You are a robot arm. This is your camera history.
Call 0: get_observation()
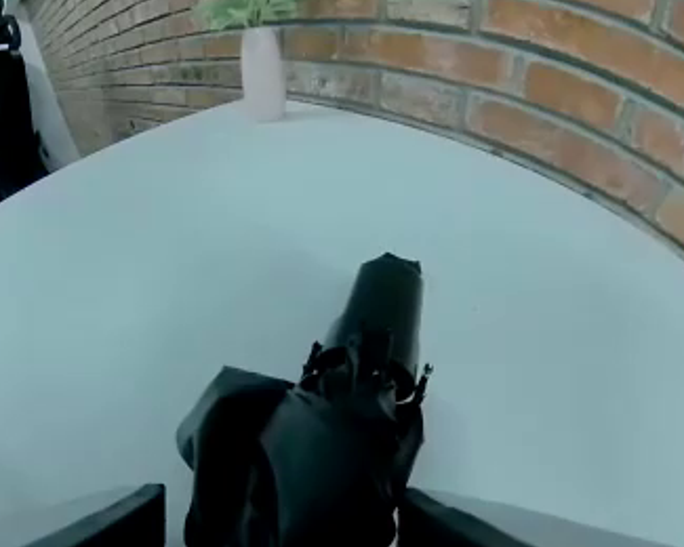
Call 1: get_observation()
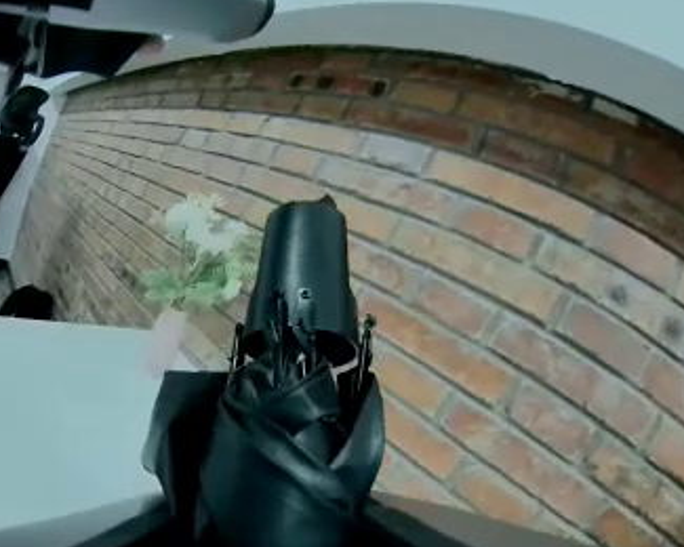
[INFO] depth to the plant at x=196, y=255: 48.6 cm
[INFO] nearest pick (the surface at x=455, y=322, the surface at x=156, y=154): the surface at x=455, y=322
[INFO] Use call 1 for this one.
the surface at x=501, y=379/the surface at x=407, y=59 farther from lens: the surface at x=407, y=59
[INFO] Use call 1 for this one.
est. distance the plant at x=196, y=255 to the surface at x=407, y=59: 50.4 cm
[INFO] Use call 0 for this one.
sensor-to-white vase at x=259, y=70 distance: 39.9 cm
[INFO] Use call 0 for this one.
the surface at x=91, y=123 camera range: 132.0 cm
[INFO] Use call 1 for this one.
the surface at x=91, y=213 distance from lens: 97.7 cm
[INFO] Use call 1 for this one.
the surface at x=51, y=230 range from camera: 118.7 cm
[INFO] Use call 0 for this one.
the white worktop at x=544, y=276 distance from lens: 22.8 cm
